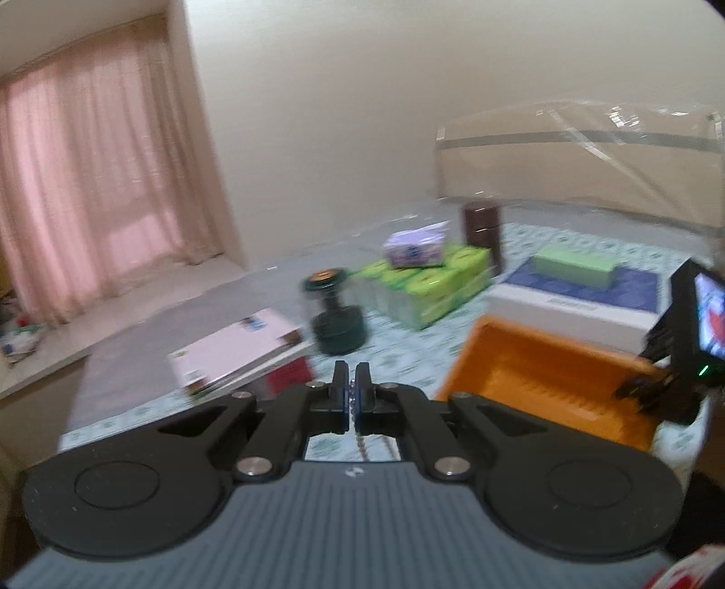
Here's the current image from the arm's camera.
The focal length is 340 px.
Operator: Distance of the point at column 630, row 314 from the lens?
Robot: It's roughly 0.438 m from the lens.
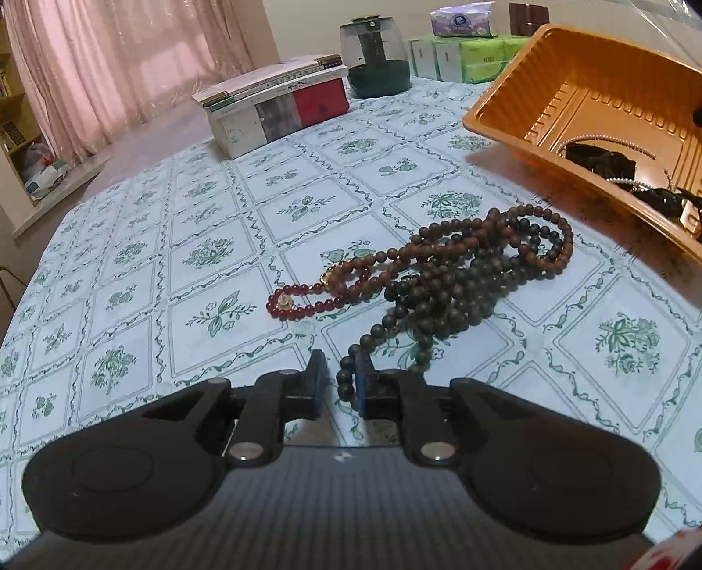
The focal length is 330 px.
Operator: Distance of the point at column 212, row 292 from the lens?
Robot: It's roughly 0.231 m from the lens.
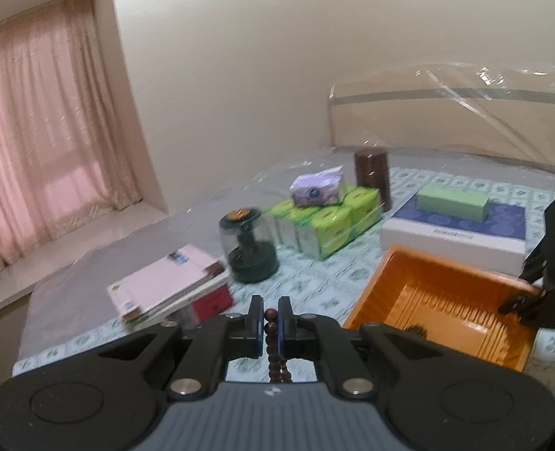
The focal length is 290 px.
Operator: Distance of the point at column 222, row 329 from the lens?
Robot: It's roughly 0.090 m from the lens.
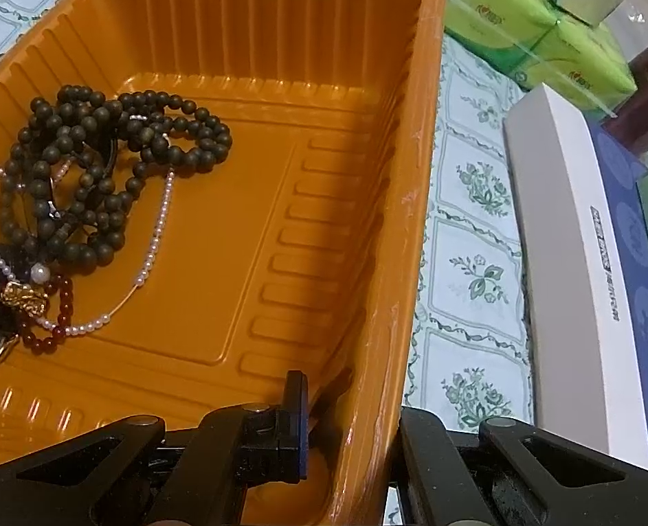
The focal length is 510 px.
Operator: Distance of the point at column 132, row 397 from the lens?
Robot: It's roughly 0.176 m from the lens.
